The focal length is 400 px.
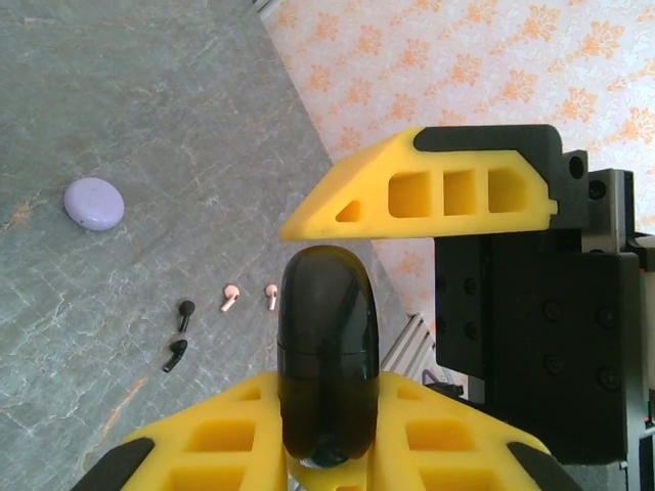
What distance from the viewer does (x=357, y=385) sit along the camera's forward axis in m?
0.072

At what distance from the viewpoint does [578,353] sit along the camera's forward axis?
112mm

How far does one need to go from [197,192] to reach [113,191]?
0.118 m

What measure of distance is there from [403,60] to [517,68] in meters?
0.193

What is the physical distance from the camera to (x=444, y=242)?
0.156 meters

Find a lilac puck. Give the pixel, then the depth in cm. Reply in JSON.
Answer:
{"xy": [93, 203], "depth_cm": 35.1}

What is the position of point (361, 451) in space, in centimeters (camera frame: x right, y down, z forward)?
(0.7, 3.9, 7.6)

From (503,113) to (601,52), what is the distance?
0.153 metres

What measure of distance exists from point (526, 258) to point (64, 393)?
32.7 centimetres

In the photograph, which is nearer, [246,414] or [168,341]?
[246,414]

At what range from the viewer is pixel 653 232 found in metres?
0.671

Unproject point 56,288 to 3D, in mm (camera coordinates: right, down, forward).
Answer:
(-214, 34, 321)

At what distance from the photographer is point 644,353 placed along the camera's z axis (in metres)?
0.115

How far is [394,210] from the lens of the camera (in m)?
0.103

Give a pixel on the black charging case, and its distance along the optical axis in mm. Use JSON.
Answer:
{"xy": [324, 327], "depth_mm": 72}

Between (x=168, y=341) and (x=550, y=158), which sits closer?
(x=550, y=158)

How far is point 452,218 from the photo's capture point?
9.5 centimetres

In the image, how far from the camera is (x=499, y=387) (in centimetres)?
13.7

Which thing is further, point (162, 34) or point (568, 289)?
point (162, 34)
